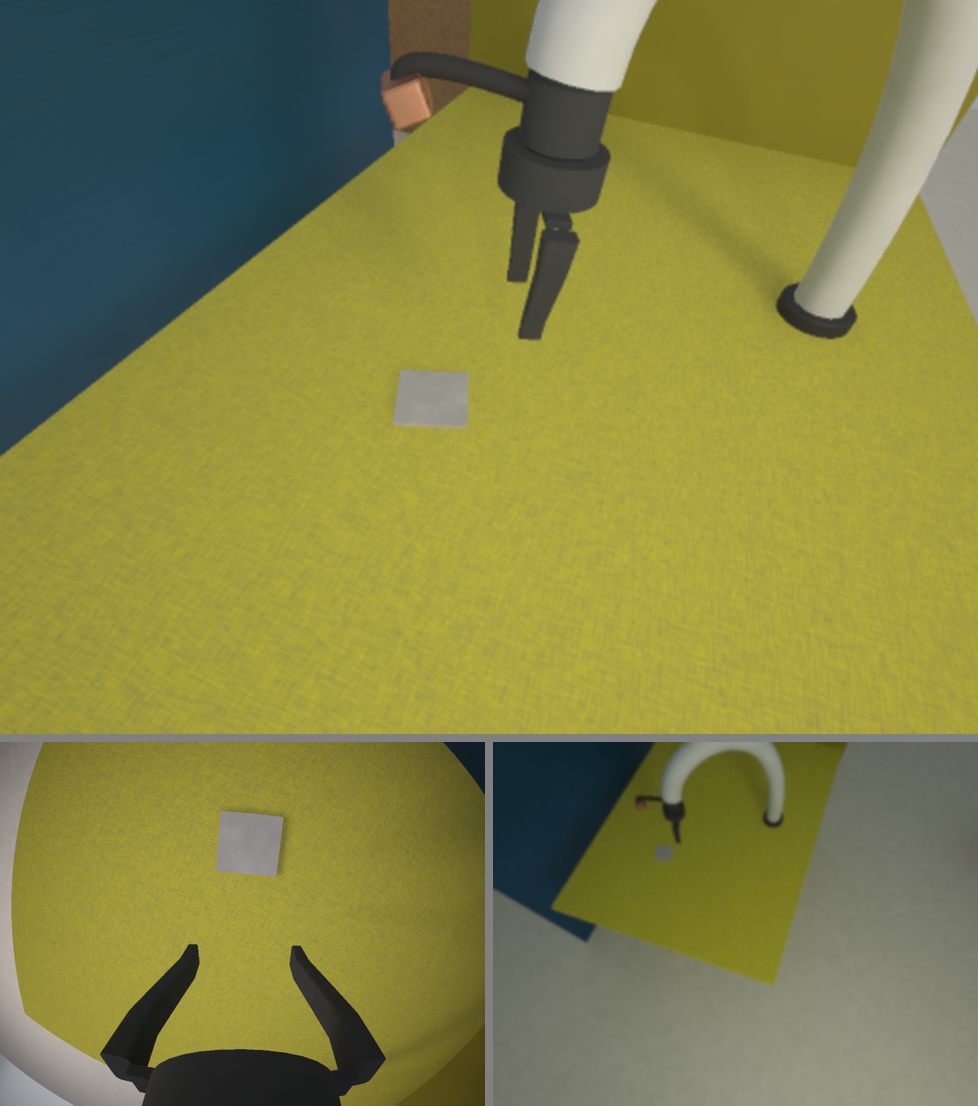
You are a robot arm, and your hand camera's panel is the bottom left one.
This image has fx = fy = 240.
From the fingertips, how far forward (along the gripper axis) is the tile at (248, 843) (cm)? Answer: 11.9
